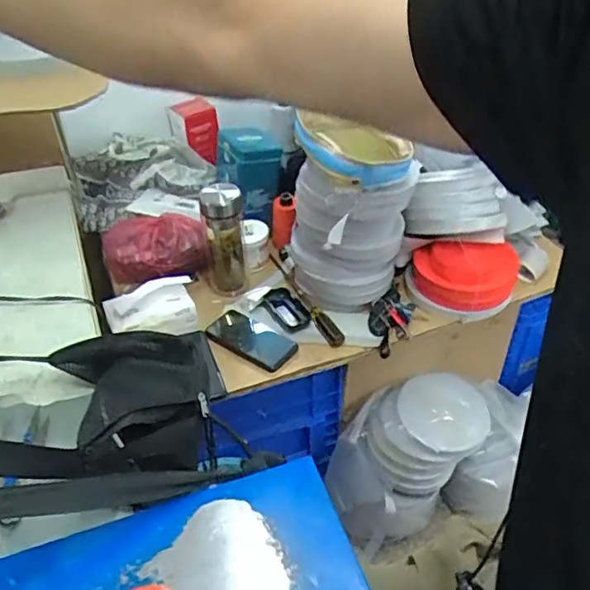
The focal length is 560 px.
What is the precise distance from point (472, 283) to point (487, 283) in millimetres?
29

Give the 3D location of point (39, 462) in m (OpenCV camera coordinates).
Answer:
(-0.186, 0.122, 0.408)

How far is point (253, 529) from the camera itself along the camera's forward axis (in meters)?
0.412

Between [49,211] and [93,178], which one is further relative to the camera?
[93,178]

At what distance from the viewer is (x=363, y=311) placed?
3.453 ft

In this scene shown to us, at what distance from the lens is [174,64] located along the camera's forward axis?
1.774 ft

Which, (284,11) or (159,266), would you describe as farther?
(159,266)

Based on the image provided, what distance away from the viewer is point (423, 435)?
105.4 centimetres

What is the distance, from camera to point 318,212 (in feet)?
3.371

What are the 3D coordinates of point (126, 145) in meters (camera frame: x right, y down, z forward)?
(-0.392, -0.350, 1.308)

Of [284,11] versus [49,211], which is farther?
[49,211]

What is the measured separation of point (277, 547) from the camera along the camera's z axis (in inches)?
15.89

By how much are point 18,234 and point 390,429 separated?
2.441ft

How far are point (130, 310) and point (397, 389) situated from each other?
556 mm

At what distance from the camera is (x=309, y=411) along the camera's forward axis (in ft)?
3.582

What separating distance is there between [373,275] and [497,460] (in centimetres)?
46.9

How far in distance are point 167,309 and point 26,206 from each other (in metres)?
0.274

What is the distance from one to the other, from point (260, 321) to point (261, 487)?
63.2 centimetres

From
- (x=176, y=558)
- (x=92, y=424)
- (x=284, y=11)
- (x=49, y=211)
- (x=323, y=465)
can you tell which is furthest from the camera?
(x=323, y=465)

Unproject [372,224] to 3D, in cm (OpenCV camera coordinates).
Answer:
(13.2, -12.1, 95.9)

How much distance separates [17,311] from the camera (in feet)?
2.186

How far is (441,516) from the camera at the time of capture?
124.2 centimetres

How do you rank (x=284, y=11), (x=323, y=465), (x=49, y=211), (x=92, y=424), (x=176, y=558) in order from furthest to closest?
1. (x=323, y=465)
2. (x=49, y=211)
3. (x=92, y=424)
4. (x=176, y=558)
5. (x=284, y=11)
